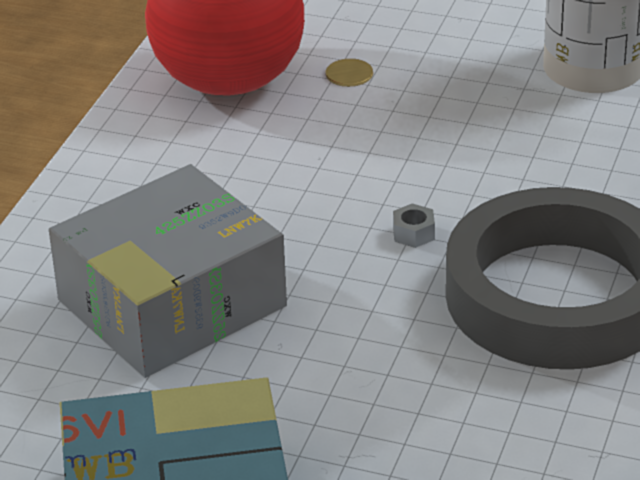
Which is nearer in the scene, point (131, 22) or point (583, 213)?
point (583, 213)

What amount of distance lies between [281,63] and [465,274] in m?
0.20

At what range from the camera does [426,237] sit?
0.95m

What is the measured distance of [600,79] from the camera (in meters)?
1.04

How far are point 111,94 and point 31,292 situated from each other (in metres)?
0.17

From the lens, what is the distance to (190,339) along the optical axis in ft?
2.90

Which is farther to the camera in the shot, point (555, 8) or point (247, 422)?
point (555, 8)

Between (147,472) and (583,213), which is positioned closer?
(147,472)

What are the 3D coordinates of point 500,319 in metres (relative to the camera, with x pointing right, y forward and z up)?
(0.078, 0.871, -0.035)

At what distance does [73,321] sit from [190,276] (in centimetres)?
7.5

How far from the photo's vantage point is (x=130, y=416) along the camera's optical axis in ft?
2.63

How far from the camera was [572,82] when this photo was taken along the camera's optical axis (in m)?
1.05

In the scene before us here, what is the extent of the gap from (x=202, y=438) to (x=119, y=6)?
86.64 inches

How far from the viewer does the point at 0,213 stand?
8.313 ft

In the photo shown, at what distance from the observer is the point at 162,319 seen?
0.87 m

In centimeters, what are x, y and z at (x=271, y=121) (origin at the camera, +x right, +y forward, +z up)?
(-2.5, 103.6, 6.1)

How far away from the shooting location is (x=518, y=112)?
103.7 centimetres
